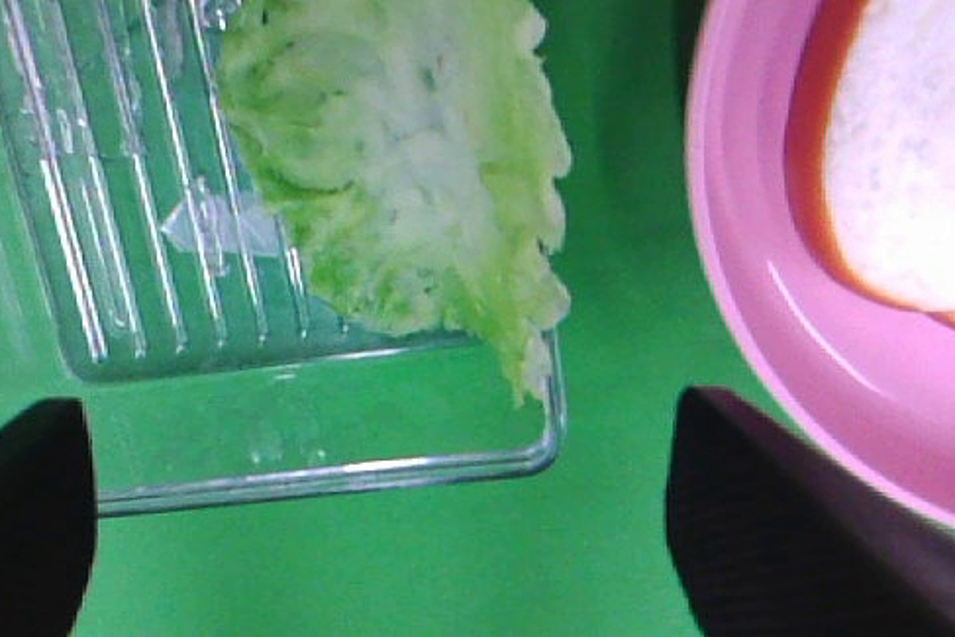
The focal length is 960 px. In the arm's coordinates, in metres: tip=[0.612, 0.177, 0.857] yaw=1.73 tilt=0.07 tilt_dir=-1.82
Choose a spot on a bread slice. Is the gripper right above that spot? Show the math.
Bread slice: at (897, 132)
Spot straight below the gripper: (401, 186)
Error right in the picture ~ 0.102 m
Error up in the picture ~ 0.021 m
Picture right, in the arm's axes = (cos(yaw), sin(yaw)) = (cos(1.73), sin(1.73)) = (-0.159, 0.987)
Picture up, in the arm's axes = (-sin(yaw), cos(yaw)) = (-0.987, -0.159)
Move = error right * picture right + error up * picture up = 0.102 * (-0.159, 0.987) + 0.021 * (-0.987, -0.159) = (-0.037, 0.097) m
New position = tip + move = (0.612, 0.177) + (-0.037, 0.097) = (0.575, 0.274) m
Distance to move = sqrt((-0.037)**2 + 0.097**2) = 0.104 m
Lined up (within 0.02 m)? 0.104 >= 0.02, so no
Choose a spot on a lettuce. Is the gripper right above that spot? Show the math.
Lettuce: at (387, 93)
Spot straight below the gripper: (401, 186)
Error right in the picture ~ -0.004 m
Error up in the picture ~ 0.022 m
Picture right, in the arm's axes = (cos(yaw), sin(yaw)) = (cos(1.73), sin(1.73)) = (-0.159, 0.987)
Picture up, in the arm's axes = (-sin(yaw), cos(yaw)) = (-0.987, -0.159)
Move = error right * picture right + error up * picture up = -0.004 * (-0.159, 0.987) + 0.022 * (-0.987, -0.159) = (-0.021, -0.007) m
New position = tip + move = (0.612, 0.177) + (-0.021, -0.007) = (0.591, 0.170) m
Distance to move = sqrt((-0.021)**2 + (-0.007)**2) = 0.022 m
Lined up (within 0.02 m)? 0.022 >= 0.02, so no
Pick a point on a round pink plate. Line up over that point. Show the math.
Round pink plate: at (893, 389)
Spot straight below the gripper: (401, 186)
Error right in the picture ~ 0.115 m
Error up in the picture ~ -0.041 m
Picture right, in the arm's axes = (cos(yaw), sin(yaw)) = (cos(1.73), sin(1.73)) = (-0.159, 0.987)
Picture up, in the arm's axes = (-sin(yaw), cos(yaw)) = (-0.987, -0.159)
Move = error right * picture right + error up * picture up = 0.115 * (-0.159, 0.987) + (-0.041) * (-0.987, -0.159) = (0.022, 0.120) m
New position = tip + move = (0.612, 0.177) + (0.022, 0.120) = (0.634, 0.297) m
Distance to move = sqrt(0.022**2 + 0.120**2) = 0.122 m
Lined up to begin with (within 0.02 m)? 0.122 >= 0.02, so no
